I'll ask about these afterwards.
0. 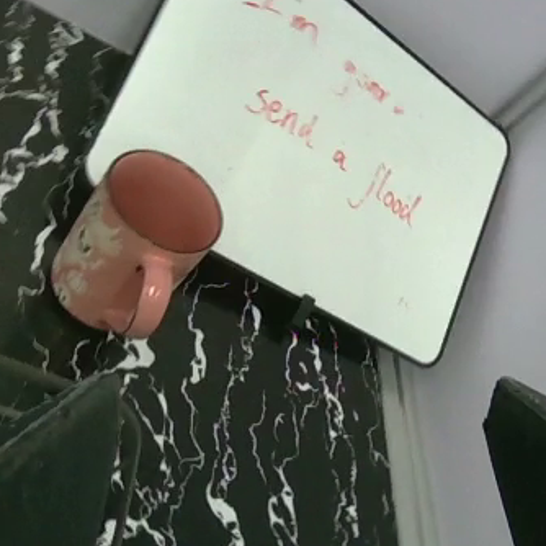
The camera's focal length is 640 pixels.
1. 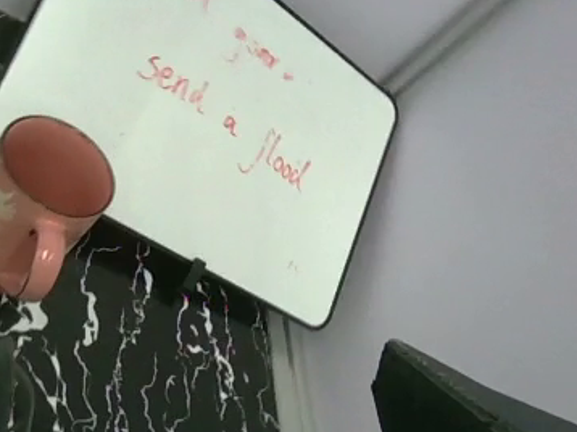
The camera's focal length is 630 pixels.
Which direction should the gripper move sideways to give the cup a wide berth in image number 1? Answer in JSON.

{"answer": "right"}

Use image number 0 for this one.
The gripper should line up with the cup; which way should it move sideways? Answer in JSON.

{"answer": "left"}

